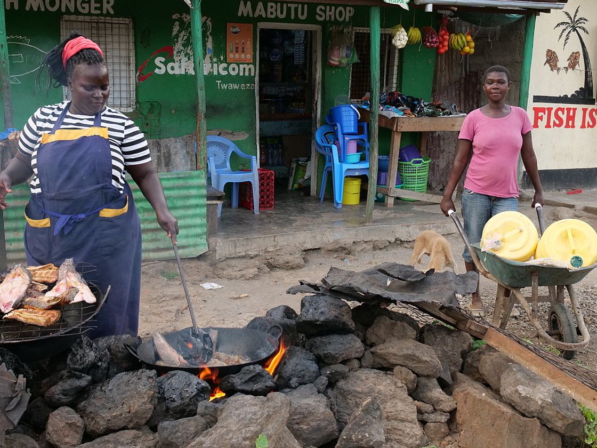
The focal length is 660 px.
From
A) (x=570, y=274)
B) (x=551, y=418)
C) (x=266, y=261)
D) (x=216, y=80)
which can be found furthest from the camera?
(x=216, y=80)

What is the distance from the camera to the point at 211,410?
3.12 m

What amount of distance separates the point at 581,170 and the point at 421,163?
12.5ft

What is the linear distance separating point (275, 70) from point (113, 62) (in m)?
2.90

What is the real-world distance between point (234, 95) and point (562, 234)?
582 cm

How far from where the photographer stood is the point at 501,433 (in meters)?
3.61

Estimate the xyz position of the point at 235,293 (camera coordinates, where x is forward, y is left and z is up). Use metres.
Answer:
(6.57, 0.63, -0.70)

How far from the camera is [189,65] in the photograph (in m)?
8.89

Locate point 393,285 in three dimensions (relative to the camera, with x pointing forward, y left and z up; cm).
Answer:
(433, -63, -40)

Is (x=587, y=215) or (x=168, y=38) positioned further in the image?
(x=587, y=215)

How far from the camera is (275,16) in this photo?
9.25m

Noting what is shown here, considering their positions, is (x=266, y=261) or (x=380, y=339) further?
(x=266, y=261)

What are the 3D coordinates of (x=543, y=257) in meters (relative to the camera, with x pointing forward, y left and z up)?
(4.55, -1.69, -0.23)

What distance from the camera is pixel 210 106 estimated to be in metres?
9.17

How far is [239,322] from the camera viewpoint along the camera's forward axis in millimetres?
5661

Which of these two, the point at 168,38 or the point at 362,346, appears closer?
the point at 362,346

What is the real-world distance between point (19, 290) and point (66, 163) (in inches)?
28.4

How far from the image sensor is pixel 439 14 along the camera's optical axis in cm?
1021

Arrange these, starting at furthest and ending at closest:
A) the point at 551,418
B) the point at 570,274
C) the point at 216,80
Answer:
1. the point at 216,80
2. the point at 570,274
3. the point at 551,418

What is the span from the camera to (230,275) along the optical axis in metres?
7.07

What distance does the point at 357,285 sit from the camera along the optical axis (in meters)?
3.96

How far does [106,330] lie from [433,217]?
6.02 meters

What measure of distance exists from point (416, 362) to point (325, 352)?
20.9 inches
